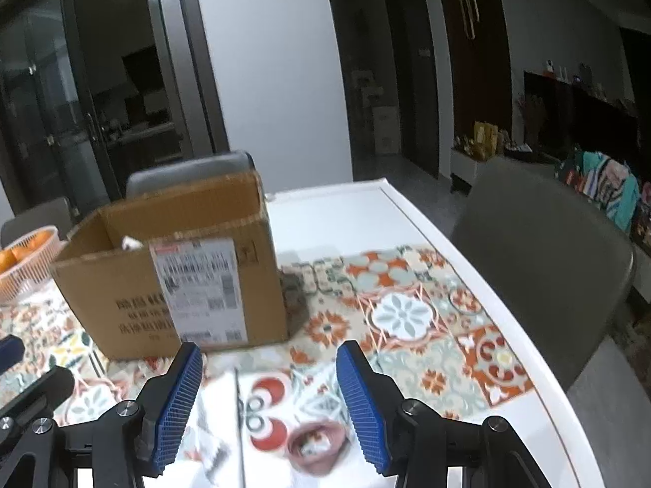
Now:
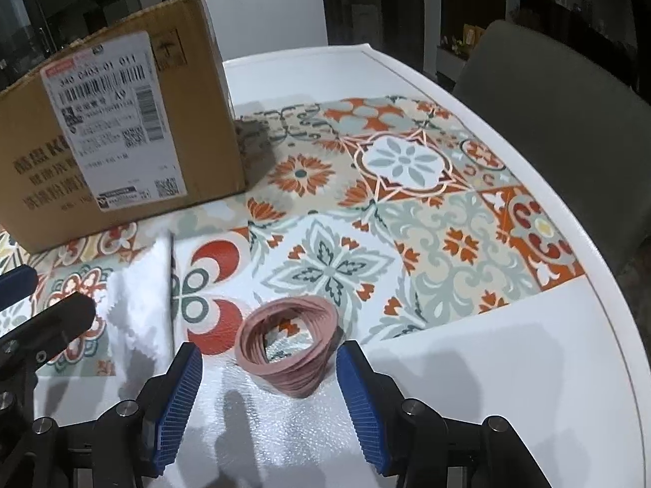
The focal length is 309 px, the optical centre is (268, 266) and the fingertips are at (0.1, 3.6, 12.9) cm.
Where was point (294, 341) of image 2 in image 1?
[319, 444]
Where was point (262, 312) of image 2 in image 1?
[300, 429]
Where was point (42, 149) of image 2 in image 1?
[143, 298]
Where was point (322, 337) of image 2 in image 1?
[336, 443]
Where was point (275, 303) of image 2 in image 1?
[308, 423]
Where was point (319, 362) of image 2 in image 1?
[334, 456]
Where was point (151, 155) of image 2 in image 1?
[225, 316]
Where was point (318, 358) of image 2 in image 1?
[333, 455]
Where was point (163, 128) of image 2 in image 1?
[237, 302]
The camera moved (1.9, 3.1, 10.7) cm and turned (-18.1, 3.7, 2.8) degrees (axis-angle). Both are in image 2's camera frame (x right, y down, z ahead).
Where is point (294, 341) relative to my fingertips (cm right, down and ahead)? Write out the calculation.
Match in image 1: (319, 444)
Lens distortion: too large to triangulate
Depth: about 15.4 cm
Right of the camera = (x - centre x) * depth / focal length = (294 - 268) * 15.4 / 309 = 1.3 cm
Down from the camera = (y - centre y) * depth / focal length = (341 - 266) * 15.4 / 309 = 3.7 cm
Offset = (right, down, depth) - fingertips = (1.3, 3.7, 15.4) - (0.1, 3.6, 12.9) = (1.2, 0.1, 2.5) cm
If I closed now, would that point be between the fingertips? no
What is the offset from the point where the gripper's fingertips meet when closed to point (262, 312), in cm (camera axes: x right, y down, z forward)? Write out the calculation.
Match in image 1: (300, 429)
Lens distortion: too large to triangulate
Depth: about 14.7 cm
Right of the camera = (x - centre x) * depth / focal length = (262 - 268) * 14.7 / 309 = -0.3 cm
Down from the camera = (y - centre y) * depth / focal length = (312 - 266) * 14.7 / 309 = 2.2 cm
Offset = (right, down, depth) - fingertips = (-0.3, 2.2, 14.7) - (0.1, 3.6, 12.9) = (-0.4, -1.4, 1.8) cm
If I closed now, would that point be between the fingertips? no
